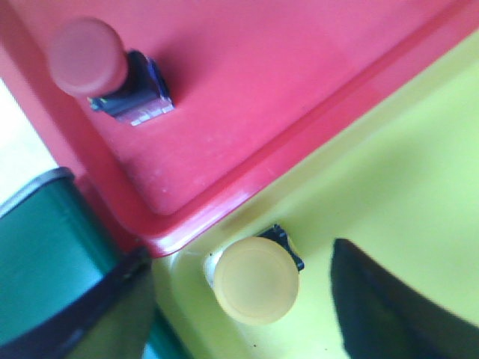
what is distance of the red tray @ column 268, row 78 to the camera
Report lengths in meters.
0.243 metres

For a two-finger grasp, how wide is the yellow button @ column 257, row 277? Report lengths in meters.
0.038 metres

